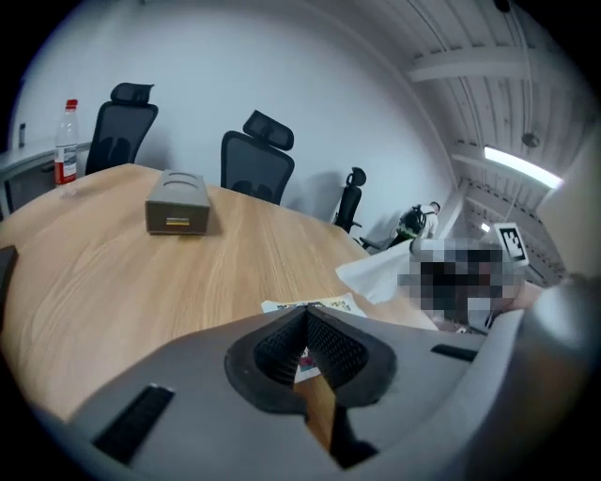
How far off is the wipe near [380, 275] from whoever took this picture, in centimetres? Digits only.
19.6

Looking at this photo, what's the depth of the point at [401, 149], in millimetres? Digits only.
1582

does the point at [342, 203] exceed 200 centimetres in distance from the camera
No.

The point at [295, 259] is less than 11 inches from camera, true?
No.

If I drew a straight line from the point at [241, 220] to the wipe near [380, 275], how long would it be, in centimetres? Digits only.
37.6

